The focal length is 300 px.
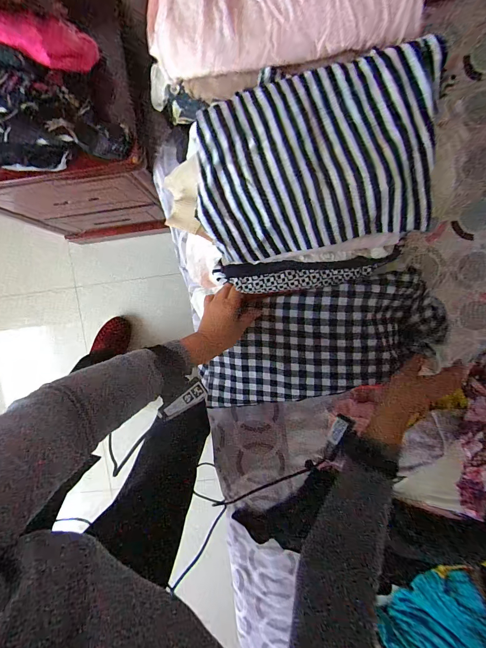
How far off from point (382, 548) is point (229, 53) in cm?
89.2

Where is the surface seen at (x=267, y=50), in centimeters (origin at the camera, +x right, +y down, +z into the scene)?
(3.0, -32.4, 35.5)

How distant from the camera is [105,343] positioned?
1076 millimetres

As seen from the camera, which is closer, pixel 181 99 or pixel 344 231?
pixel 344 231

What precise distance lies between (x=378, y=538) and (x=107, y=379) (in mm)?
651

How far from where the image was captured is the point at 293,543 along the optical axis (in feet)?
2.084

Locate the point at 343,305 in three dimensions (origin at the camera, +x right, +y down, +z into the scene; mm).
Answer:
(158, -30, 469)

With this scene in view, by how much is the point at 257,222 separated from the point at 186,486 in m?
0.566

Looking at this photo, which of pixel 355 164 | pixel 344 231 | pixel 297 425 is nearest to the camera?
pixel 355 164

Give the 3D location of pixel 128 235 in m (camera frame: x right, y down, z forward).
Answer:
(-0.418, -0.323, 1.091)

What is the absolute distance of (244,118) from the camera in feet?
1.114

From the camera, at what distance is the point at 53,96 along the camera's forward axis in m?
0.445

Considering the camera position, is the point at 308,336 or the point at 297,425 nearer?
the point at 308,336

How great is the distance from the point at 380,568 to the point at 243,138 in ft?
2.725

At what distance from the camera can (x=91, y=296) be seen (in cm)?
112.9

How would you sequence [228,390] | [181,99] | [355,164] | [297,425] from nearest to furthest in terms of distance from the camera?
[355,164], [181,99], [228,390], [297,425]

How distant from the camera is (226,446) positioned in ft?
2.103

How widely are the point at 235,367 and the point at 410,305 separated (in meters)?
0.325

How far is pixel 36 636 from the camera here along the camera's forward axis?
21.0cm

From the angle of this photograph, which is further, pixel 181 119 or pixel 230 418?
pixel 230 418

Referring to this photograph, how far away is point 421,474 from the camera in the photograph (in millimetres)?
564

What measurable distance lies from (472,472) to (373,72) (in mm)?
645

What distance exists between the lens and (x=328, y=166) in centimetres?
32.5
